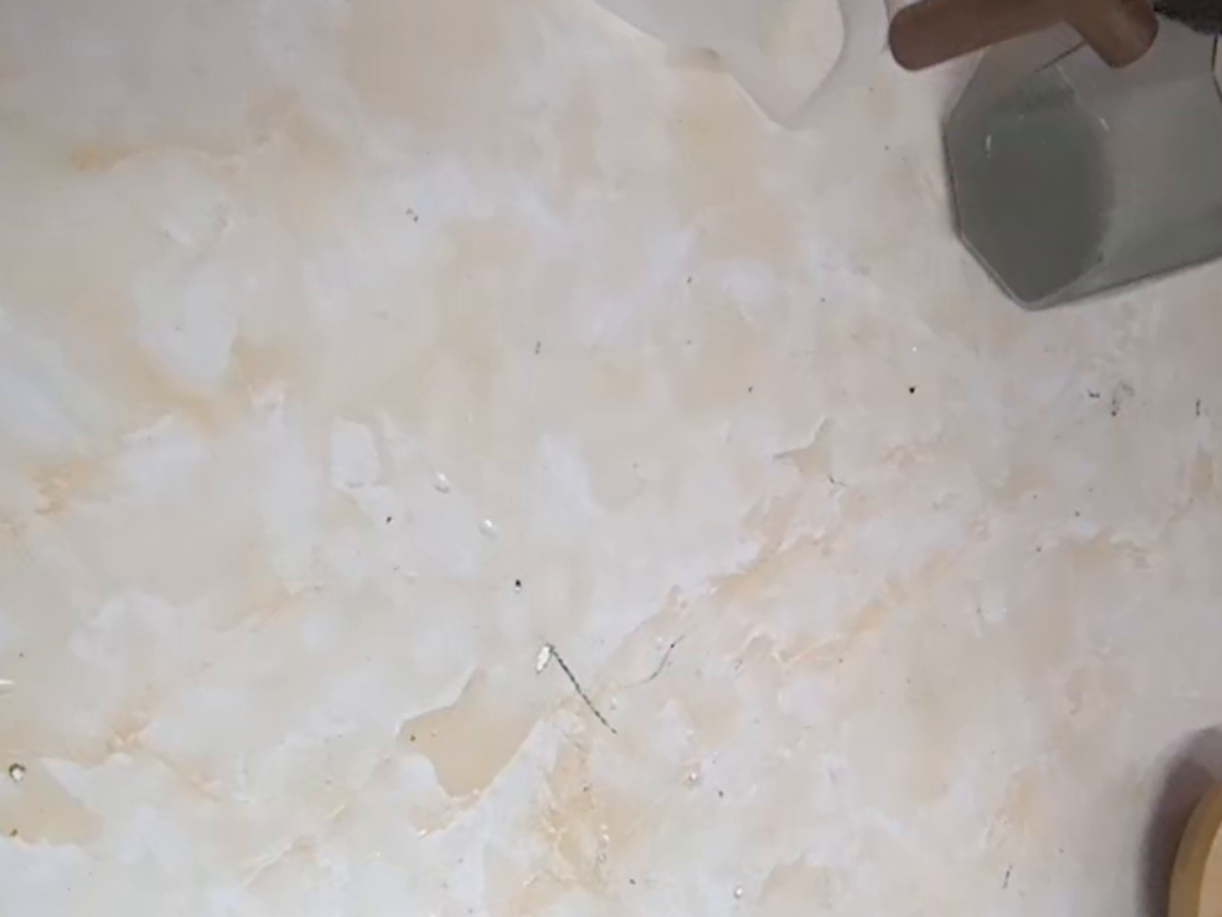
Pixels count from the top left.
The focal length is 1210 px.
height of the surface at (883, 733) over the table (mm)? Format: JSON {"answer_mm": 0}
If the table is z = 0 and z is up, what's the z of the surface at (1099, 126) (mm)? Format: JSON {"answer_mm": 54}
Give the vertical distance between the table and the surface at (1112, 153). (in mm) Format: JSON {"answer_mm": 56}
